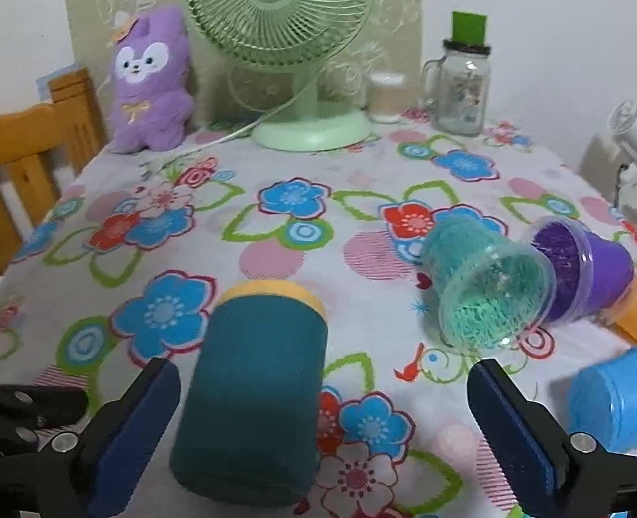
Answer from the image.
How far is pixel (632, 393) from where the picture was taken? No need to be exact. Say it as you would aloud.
One hundred twenty-nine millimetres.

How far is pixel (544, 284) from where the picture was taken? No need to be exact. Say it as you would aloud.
One hundred ninety-nine millimetres.

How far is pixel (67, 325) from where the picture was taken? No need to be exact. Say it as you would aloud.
Two hundred fifty millimetres.

